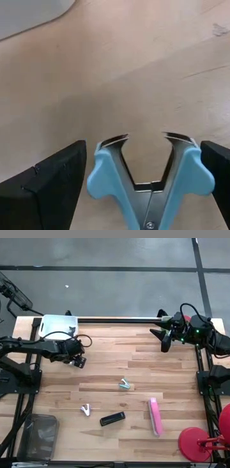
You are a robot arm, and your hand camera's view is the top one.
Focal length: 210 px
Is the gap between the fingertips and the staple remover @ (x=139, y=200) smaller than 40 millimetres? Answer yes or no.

yes

